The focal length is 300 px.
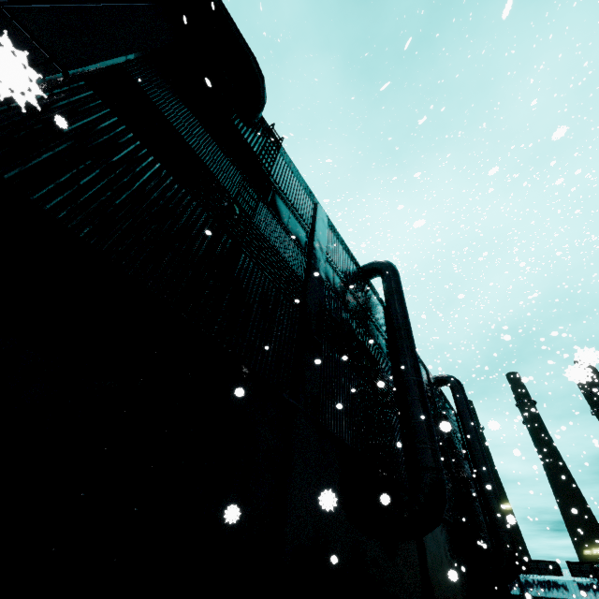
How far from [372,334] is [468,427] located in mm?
12790

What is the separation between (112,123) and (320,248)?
7.93 m

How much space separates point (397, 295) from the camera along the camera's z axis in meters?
14.6

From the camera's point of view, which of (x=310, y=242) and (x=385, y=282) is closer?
(x=310, y=242)

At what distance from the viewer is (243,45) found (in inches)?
362

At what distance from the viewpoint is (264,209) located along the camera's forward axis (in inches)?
378

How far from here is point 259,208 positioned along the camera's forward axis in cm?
935

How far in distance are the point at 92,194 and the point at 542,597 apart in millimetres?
72051

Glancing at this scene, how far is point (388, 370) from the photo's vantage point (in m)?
14.9

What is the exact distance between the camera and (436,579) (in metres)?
10.2

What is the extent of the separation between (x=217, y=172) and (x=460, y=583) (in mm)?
18601

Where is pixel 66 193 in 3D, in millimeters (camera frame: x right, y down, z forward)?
(-3410, -1557, 4391)

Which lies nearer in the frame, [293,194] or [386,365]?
[293,194]

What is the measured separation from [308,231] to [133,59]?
292 inches

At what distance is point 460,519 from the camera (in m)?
16.3

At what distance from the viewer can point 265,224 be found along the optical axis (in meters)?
9.29

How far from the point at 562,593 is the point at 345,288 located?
213 feet

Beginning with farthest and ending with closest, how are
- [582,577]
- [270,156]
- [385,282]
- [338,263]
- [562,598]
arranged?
[582,577] > [562,598] > [385,282] > [338,263] > [270,156]

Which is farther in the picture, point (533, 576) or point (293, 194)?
point (533, 576)

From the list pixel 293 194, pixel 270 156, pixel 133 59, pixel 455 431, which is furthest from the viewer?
pixel 455 431

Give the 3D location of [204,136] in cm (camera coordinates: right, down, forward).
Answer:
(-257, -443, 812)

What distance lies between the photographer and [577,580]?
47094 mm

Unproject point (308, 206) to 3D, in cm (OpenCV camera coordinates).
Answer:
(40, -415, 1334)
